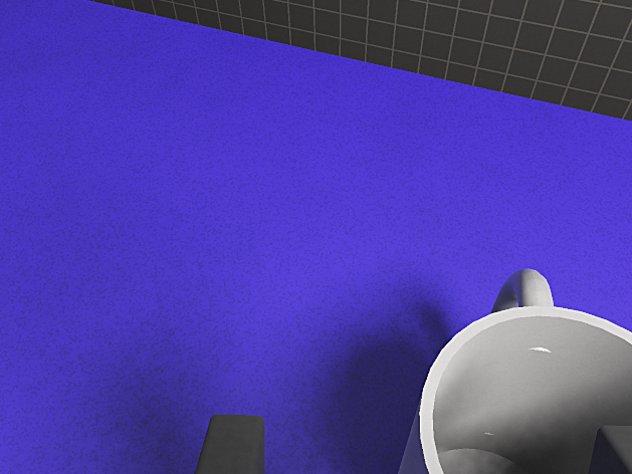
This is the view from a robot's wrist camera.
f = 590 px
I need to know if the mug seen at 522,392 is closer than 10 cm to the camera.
no

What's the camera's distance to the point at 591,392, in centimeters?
17.1 cm

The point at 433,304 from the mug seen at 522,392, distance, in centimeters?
9.5 cm

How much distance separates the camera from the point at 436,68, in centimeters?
69.9 cm

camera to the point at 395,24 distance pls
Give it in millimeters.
675 mm

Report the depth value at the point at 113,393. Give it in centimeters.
25.9 cm

